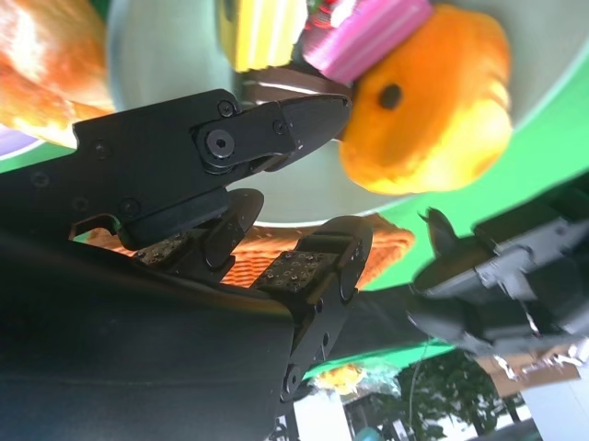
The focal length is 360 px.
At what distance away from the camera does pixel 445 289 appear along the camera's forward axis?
196 millimetres

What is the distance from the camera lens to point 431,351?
108.1cm

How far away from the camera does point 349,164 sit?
22.0 centimetres

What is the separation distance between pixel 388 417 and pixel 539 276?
1092 millimetres

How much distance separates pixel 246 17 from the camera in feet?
0.551

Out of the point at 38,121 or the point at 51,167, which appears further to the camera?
the point at 38,121

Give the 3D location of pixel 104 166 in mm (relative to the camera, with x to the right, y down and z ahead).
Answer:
(-37, -10, 67)

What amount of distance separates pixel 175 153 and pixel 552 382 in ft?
8.173

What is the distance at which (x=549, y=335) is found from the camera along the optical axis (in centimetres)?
19.9

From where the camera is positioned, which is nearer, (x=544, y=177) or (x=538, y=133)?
(x=538, y=133)

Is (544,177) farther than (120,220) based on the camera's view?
Yes

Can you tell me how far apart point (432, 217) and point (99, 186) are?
0.195m

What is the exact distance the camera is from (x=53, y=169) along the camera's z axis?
0.204 feet

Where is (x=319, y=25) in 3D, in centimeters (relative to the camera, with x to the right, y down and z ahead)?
(1.1, -10.1, 18.4)

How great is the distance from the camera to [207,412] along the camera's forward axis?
0.062m

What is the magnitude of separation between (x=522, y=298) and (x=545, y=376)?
2245 millimetres

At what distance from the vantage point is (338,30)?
0.186 metres

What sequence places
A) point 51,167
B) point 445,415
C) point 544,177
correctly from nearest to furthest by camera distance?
point 51,167 → point 544,177 → point 445,415

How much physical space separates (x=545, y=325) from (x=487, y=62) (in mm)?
147

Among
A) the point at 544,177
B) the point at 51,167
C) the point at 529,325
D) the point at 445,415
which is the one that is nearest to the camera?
the point at 51,167

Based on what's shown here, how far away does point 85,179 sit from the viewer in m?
0.065

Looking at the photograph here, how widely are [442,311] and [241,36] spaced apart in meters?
0.178

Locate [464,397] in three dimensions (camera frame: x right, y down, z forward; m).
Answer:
(1.768, 1.907, 3.791)
